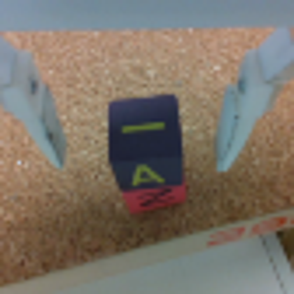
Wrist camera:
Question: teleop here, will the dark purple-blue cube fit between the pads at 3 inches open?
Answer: yes

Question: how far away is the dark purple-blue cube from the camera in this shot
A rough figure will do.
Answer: 7 inches

